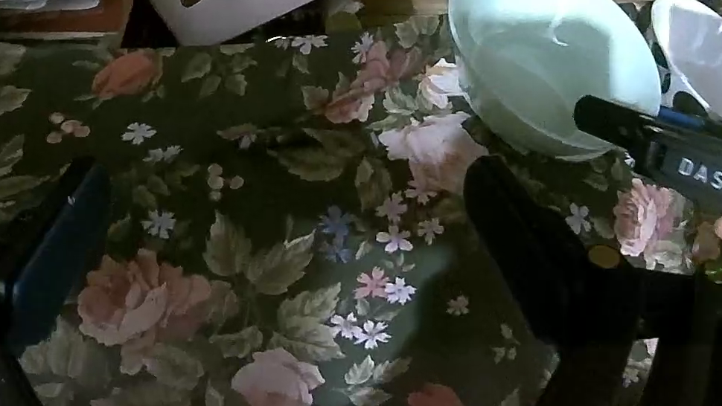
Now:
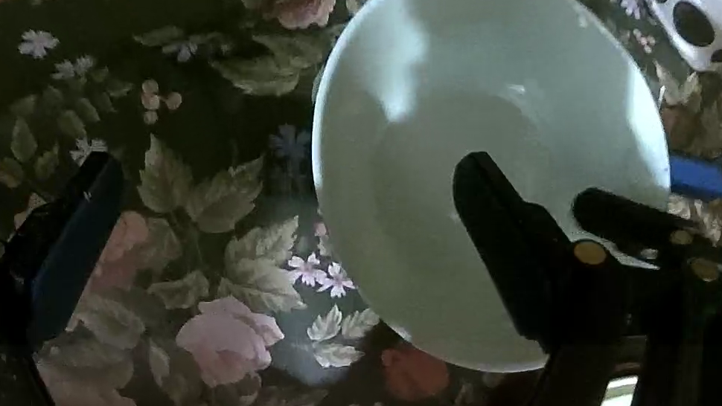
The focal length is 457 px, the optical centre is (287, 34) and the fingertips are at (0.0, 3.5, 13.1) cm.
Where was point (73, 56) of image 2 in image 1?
[165, 144]
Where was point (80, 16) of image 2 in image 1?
[175, 112]
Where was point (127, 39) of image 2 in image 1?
[210, 132]
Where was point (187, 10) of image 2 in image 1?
[260, 110]
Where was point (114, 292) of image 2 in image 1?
[178, 341]
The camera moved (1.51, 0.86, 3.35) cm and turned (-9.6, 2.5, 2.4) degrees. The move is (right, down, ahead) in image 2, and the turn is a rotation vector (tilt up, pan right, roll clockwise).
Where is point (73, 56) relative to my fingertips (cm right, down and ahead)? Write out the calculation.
In image 1: (165, 144)
Lens distortion: too large to triangulate
Estimated depth ~ 13.1 cm
Right of the camera ~ -6.7 cm
Down from the camera ~ 0.7 cm
Offset = (right, down, depth) - fingertips = (-6.7, 0.7, 13.1) - (0.0, 3.5, 13.1) = (-6.7, -2.8, 0.0) cm
Between the fingers? no
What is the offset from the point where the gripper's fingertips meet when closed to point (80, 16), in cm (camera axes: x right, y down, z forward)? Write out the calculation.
In image 1: (175, 112)
Lens distortion: too large to triangulate
Estimated depth ~ 12.3 cm
Right of the camera ~ -6.0 cm
Down from the camera ~ -0.5 cm
Offset = (right, down, depth) - fingertips = (-6.0, -0.5, 12.3) - (0.0, 3.5, 13.1) = (-6.0, -4.0, -0.8) cm
Between the fingers? no
